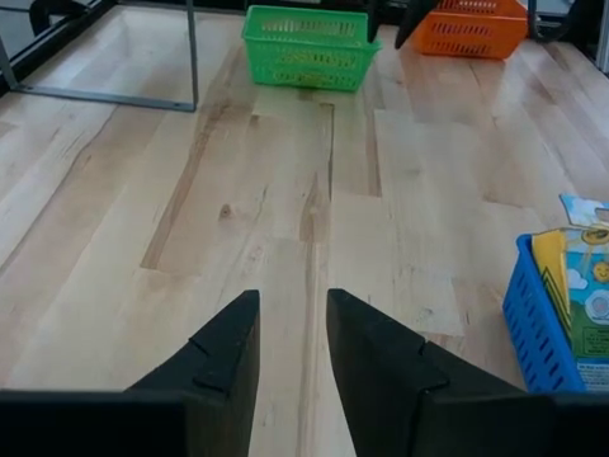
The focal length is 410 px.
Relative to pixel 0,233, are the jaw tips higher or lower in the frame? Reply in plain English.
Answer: In the frame, the jaw tips appear lower than pixel 0,233.
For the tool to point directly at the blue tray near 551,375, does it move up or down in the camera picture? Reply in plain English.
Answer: Move the hand down.
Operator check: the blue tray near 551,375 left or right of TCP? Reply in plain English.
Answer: Right, I think.
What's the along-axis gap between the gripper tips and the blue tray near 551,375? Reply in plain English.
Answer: 2.8 in forward.
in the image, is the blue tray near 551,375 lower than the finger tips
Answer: Yes.
